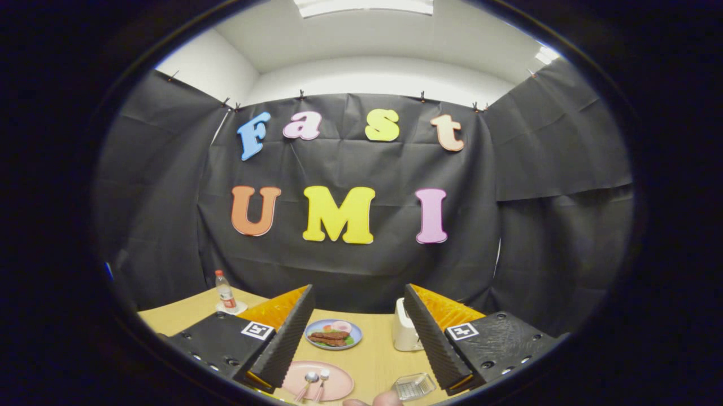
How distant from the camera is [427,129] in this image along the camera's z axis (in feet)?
3.08

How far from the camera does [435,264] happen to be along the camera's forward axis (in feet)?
2.72

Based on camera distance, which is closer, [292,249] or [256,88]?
[292,249]

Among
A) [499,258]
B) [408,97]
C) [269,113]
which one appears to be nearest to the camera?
[499,258]

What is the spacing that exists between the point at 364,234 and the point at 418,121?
2.687 feet

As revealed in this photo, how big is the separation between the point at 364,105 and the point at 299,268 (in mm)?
1122

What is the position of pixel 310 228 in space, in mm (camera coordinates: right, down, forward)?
(-270, 118, 842)

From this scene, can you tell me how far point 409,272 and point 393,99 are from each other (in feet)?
3.89

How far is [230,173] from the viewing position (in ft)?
2.75

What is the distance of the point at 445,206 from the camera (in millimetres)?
857

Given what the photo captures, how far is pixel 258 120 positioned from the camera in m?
0.89

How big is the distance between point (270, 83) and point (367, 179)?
52.18 inches

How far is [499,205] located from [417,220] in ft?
1.63

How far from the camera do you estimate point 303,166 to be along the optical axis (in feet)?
2.89

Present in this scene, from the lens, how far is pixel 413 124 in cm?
95.3

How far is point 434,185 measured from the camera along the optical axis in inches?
34.72

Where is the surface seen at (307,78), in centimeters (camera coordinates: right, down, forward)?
(-46.4, -115.9, 100.8)

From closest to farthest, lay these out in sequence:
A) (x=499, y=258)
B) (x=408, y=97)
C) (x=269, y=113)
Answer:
(x=499, y=258) < (x=269, y=113) < (x=408, y=97)

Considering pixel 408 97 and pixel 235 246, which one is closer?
pixel 235 246

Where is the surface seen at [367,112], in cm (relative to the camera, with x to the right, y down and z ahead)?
(0.4, -65.0, 95.6)

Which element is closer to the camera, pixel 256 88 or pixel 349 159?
pixel 349 159

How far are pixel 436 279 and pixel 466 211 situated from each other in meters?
0.44

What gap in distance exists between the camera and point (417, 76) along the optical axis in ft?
3.36
